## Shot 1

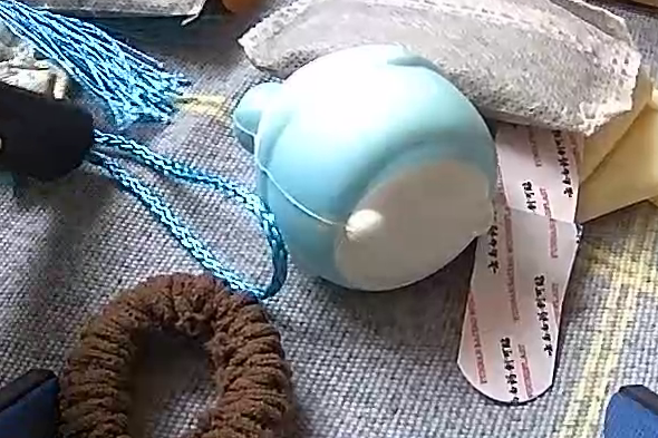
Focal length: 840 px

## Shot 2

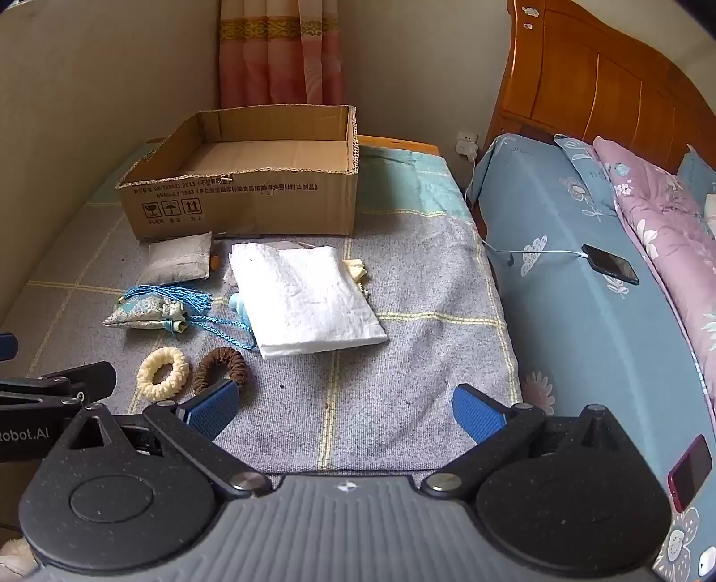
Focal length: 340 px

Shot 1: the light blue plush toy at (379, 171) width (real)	4 centimetres
